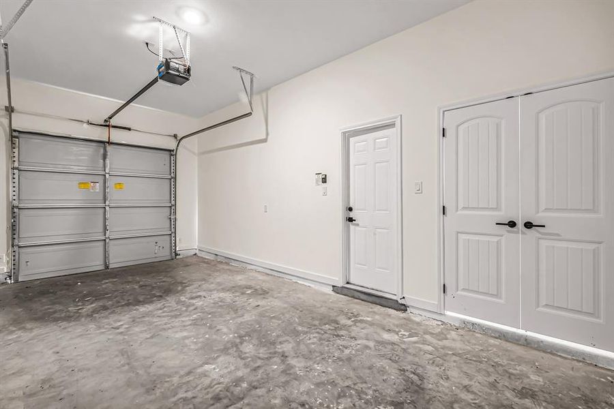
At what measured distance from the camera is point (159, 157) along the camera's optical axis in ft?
19.9

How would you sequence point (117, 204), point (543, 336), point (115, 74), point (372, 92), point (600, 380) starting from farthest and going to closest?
point (117, 204) > point (115, 74) > point (372, 92) > point (543, 336) > point (600, 380)

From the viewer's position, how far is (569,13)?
2.29 metres

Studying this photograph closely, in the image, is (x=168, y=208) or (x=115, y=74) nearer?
(x=115, y=74)

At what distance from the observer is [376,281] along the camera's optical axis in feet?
11.7

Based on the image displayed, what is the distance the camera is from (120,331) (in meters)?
2.75

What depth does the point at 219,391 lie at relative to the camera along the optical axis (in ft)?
6.16

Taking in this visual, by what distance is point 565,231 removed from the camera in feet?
7.63

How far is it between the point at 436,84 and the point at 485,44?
50 cm

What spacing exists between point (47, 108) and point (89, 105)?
0.59 meters

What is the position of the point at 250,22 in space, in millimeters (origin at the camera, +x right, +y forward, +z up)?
(-599, 3104, 1943)

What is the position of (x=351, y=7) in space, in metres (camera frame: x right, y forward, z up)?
(0.43, 2.87, 1.94)

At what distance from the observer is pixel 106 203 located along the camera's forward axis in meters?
5.35

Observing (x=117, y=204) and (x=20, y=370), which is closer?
(x=20, y=370)

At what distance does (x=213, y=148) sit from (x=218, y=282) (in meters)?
3.02

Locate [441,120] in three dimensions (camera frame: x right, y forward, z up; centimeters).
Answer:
(136, 296, 85)

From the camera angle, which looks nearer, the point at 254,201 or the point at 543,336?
the point at 543,336

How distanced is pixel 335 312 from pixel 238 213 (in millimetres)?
3040

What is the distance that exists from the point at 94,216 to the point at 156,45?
3393mm

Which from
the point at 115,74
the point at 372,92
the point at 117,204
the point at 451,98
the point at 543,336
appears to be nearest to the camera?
the point at 543,336

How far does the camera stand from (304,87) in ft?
14.2

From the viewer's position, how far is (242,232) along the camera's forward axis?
548 cm

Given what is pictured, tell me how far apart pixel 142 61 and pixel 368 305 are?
4.34 metres
